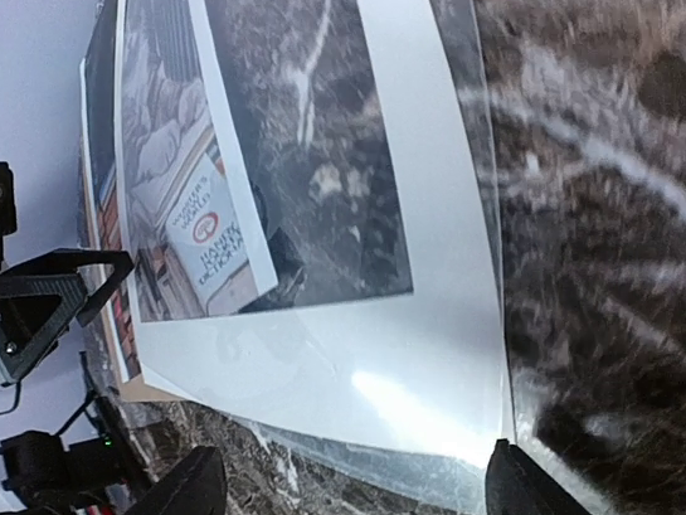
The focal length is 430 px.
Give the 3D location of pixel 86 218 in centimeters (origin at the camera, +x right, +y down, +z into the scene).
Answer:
(-29.9, -4.4, 44.0)

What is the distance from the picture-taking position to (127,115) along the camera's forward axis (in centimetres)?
29.9

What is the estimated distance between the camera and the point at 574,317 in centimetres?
9.2

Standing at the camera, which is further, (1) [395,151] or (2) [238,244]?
(2) [238,244]

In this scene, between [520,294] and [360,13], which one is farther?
[360,13]

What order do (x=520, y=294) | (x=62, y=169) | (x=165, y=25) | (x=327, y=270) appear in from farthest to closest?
(x=62, y=169), (x=165, y=25), (x=327, y=270), (x=520, y=294)

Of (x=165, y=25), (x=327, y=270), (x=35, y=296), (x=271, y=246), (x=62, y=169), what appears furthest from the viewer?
(x=62, y=169)

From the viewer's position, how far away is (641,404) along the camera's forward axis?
80 millimetres

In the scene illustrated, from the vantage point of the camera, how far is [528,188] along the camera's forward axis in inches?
3.86

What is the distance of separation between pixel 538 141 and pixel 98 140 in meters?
0.414

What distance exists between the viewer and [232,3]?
0.185 metres

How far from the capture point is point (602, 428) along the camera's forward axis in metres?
0.087

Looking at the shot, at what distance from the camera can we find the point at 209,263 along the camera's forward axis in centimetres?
20.5

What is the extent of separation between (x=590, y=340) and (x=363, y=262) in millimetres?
75

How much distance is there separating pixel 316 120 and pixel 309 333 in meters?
0.078

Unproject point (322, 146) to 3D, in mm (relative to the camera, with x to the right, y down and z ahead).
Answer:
(-7, -39, 148)

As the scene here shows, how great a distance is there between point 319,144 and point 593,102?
9.4 centimetres

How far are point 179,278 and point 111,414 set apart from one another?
1.204 feet

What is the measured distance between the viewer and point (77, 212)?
0.541 m

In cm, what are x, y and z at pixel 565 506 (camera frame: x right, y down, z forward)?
(4.0, 4.5, 6.1)

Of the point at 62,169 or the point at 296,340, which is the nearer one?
the point at 296,340

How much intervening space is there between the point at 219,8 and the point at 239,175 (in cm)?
9.8

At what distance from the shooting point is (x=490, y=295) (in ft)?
0.354
